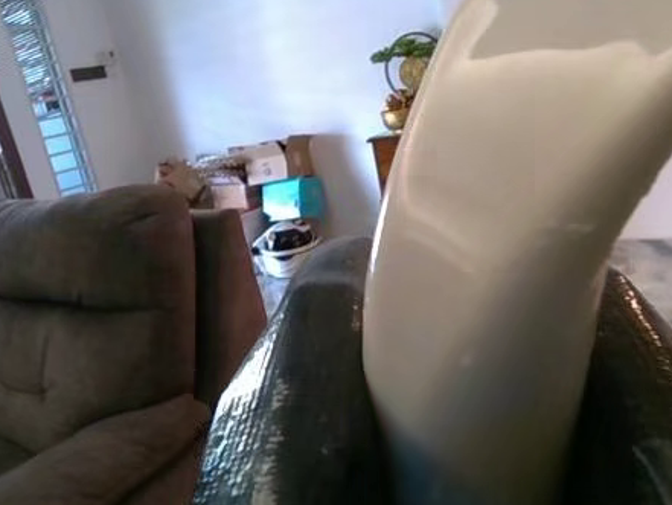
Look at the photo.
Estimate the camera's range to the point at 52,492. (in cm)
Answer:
95.4 centimetres, roughly.
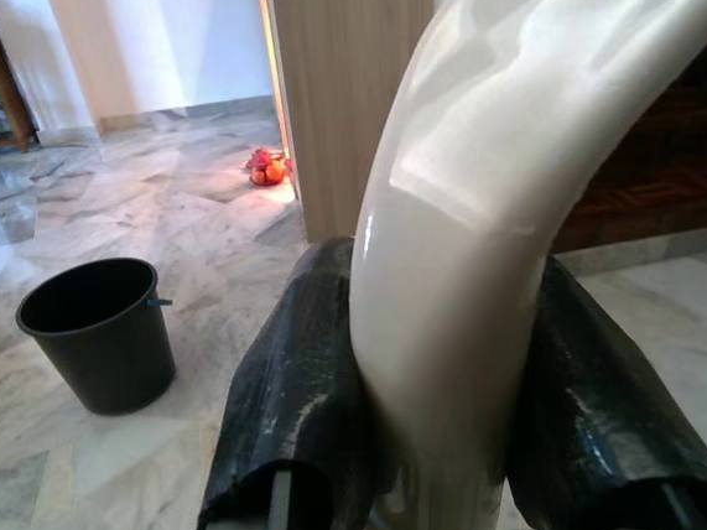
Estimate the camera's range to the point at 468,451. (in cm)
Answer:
6.6 centimetres, roughly.
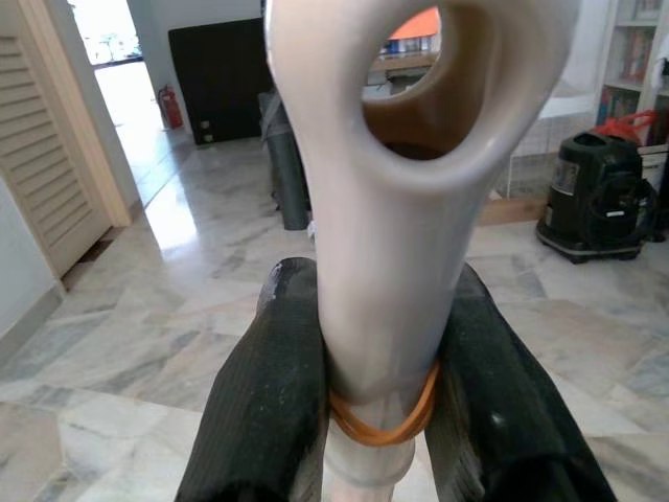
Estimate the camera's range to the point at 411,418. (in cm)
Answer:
7.3 centimetres, roughly.
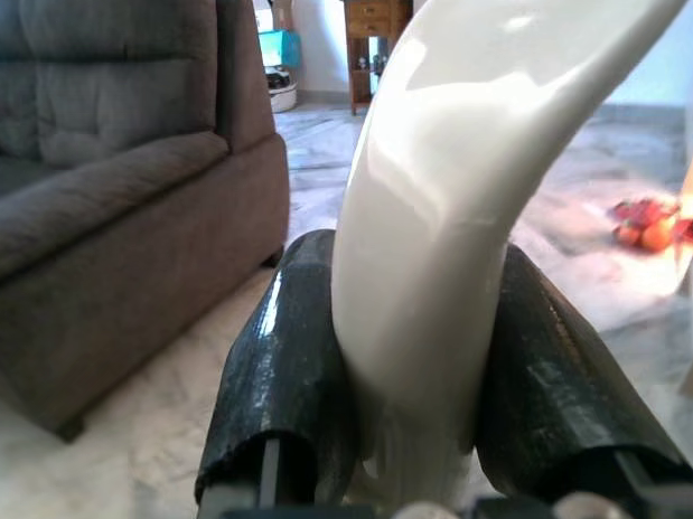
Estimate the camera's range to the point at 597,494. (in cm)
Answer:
7.4 centimetres, roughly.
